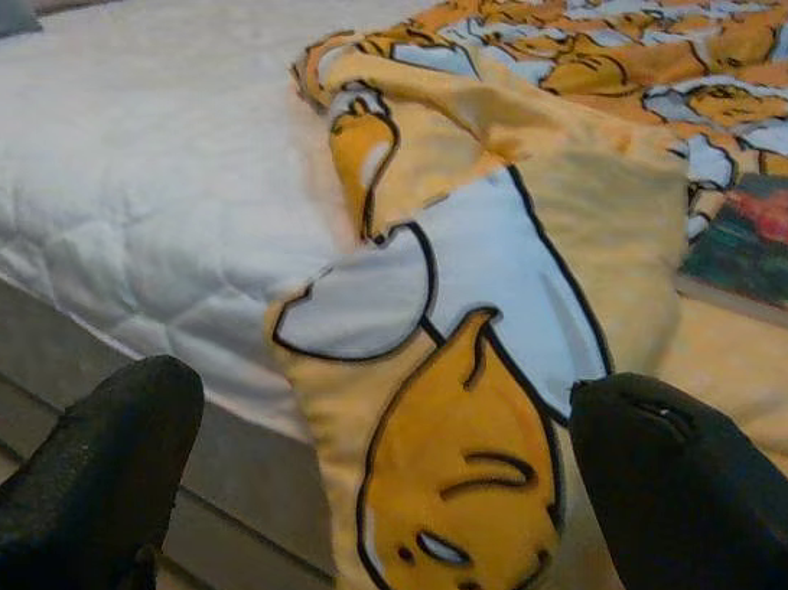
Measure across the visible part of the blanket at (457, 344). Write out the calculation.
True size ≈ 27.1 cm
Edge pixels: (271, 343), (704, 347)
Apparent size = √((704 − 271)² + (347 − 343)²) = 433 px
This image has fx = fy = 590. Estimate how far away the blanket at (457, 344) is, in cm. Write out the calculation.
Depth = focal length × true size / apparent size = 590 × 27.1 / 433 = 36.9 cm
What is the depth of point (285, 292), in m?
0.455
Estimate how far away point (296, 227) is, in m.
0.502
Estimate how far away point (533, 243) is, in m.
0.355
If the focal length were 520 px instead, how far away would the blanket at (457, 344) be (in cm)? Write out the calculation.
Depth = focal length × true size / apparent size = 520 × 27.1 / 433 = 32.5 cm
